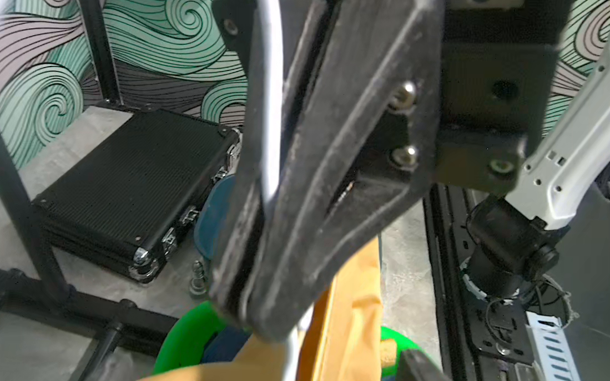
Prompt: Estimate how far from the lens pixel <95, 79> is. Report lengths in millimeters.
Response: roughly 774 mm

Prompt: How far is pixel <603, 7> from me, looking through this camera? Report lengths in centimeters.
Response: roughly 60.8 cm

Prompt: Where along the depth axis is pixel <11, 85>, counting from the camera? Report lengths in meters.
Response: roughly 0.576 m

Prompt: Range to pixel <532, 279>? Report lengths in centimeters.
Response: roughly 47.1 cm

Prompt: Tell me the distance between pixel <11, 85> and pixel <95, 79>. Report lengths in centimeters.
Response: roughly 21.2 cm

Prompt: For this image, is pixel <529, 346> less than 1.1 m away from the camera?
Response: yes

